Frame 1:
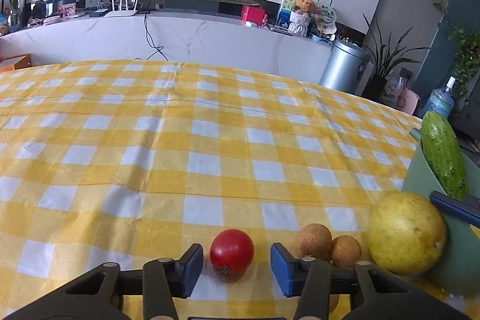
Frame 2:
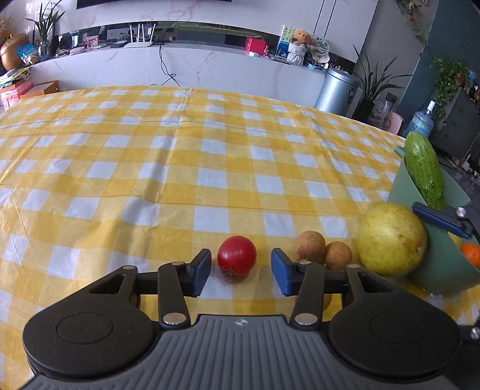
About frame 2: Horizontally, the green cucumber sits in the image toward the right.
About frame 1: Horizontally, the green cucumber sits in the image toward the right.
